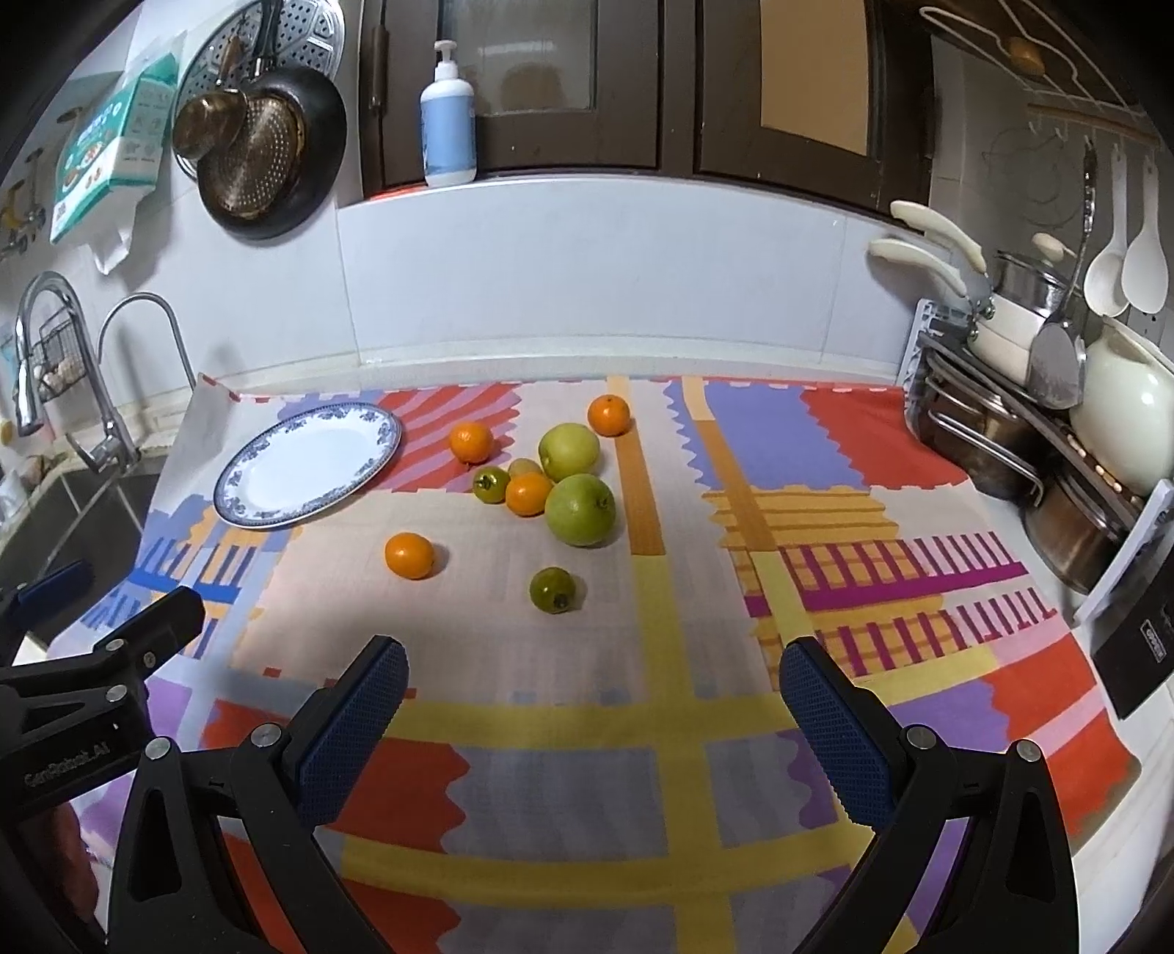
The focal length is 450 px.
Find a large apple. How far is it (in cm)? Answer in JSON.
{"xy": [580, 508], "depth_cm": 29.4}
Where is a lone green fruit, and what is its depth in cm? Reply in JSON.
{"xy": [552, 589], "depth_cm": 26.2}
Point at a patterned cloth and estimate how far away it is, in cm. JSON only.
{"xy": [661, 720], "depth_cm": 21.7}
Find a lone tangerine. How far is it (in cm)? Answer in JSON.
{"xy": [409, 555], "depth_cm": 27.8}
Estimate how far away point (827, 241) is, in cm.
40.7
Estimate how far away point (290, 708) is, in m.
0.205
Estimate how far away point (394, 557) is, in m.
0.278
